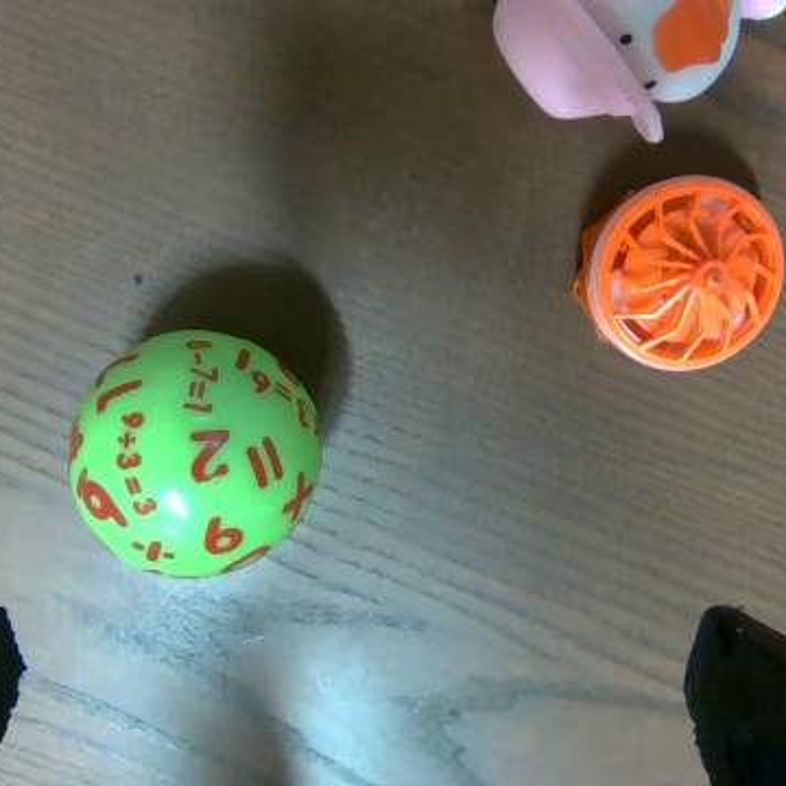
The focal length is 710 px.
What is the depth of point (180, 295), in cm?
21.7
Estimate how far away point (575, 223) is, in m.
0.21
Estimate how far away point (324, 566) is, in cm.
23.7
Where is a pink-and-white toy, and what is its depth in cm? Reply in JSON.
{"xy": [608, 55], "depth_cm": 16.1}
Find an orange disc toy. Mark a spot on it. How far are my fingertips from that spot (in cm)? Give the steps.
Where the fingertips would meet: pixel (332, 645), depth ≈ 9.5 cm
Orange disc toy: pixel (680, 276), depth ≈ 18.6 cm
Forward = object depth − fingertip depth = 18.6 − 9.5 = 9.1 cm
Right of the fingertips ≈ 9.1 cm
Down from the fingertips ≈ -6.5 cm
Straight-line distance = √(forward² + right² + down²) = √(9.1² + 9.1² + (-6.5)²) = 14.4 cm
